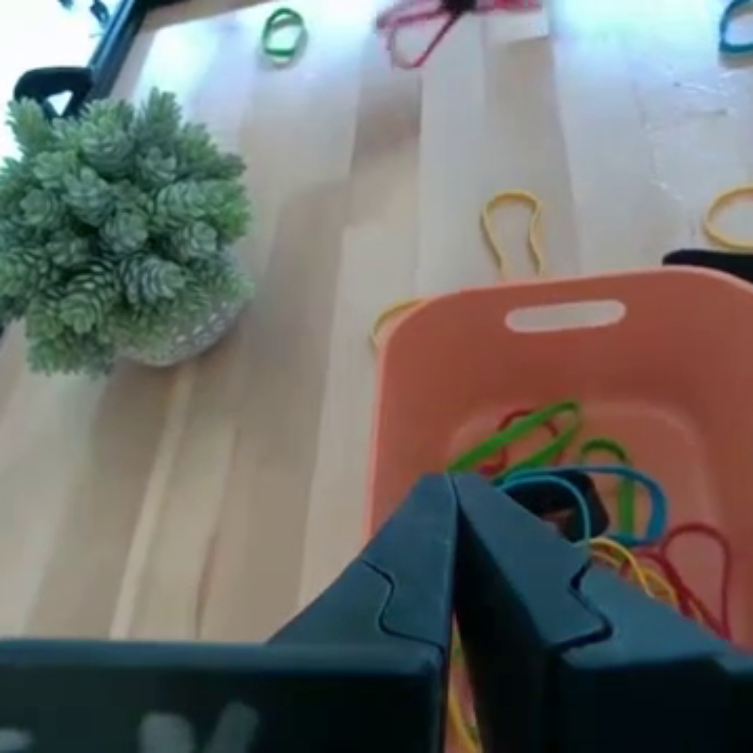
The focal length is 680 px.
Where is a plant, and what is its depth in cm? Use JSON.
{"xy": [104, 224], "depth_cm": 30.6}
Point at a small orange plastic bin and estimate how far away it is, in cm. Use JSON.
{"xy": [657, 369], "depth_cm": 29.6}
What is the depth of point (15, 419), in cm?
41.5
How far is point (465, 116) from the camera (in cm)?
46.4
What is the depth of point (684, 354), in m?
0.283
